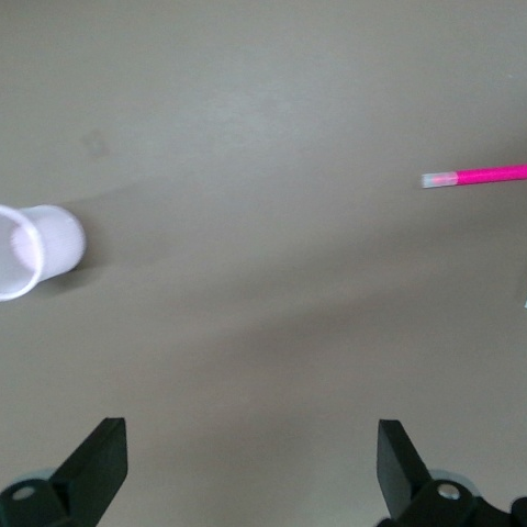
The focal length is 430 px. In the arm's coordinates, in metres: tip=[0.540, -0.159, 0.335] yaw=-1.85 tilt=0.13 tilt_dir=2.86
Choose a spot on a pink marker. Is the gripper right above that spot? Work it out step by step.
Pink marker: pixel (472, 176)
Going straight down, the gripper lands at: (270, 258)
Gap right in the picture ≈ 0.226 m
Gap up in the picture ≈ 0.088 m
Picture right, in the arm's axes = (cos(yaw), sin(yaw)) = (cos(-1.85), sin(-1.85)) = (-0.276, -0.961)
Picture up, in the arm's axes = (-sin(yaw), cos(yaw)) = (0.961, -0.276)
Move = gap right × picture right + gap up × picture up = 0.226 × (-0.276, -0.961) + 0.088 × (0.961, -0.276) = (0.022, -0.241) m
New position = tip + move = (0.540, -0.159) + (0.022, -0.241) = (0.562, -0.400) m
Distance to move = √(0.022² + (-0.241)²) = 0.242 m
Lined up (within 0.02 m)? 0.242 ≥ 0.02, so no
